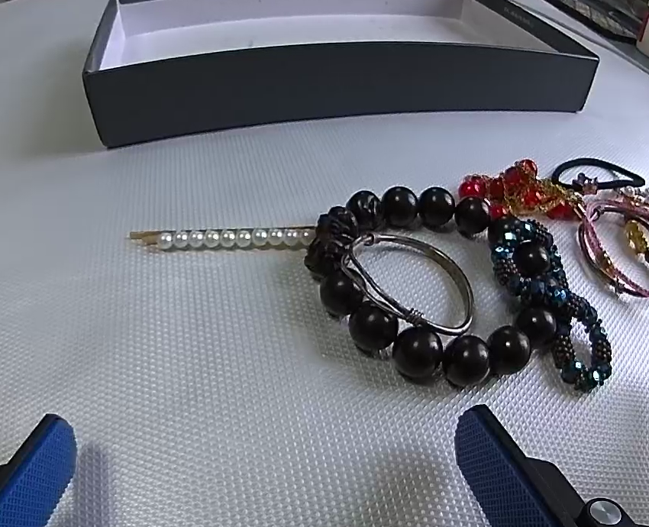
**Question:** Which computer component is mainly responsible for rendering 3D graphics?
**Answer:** The GPU (graphics card)

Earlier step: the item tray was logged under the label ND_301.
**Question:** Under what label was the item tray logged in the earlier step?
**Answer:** ND_301

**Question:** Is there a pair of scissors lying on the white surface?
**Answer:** No, there isn't.

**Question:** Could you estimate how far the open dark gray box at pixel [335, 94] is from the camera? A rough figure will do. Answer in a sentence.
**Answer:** The distance between the camera and the open dark gray box at pixel [335, 94] comes out to 22 centimetres.

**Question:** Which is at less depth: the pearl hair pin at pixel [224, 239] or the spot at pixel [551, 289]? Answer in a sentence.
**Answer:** Measured from the camera, the closer of the pearl hair pin at pixel [224, 239] and the spot at pixel [551, 289] is the spot at pixel [551, 289].

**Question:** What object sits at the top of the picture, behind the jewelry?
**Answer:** An open dark gray box

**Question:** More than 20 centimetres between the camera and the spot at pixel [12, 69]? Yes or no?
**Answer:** Yes.

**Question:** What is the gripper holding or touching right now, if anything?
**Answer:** The gripper is not holding anything; its jaws are open and empty.

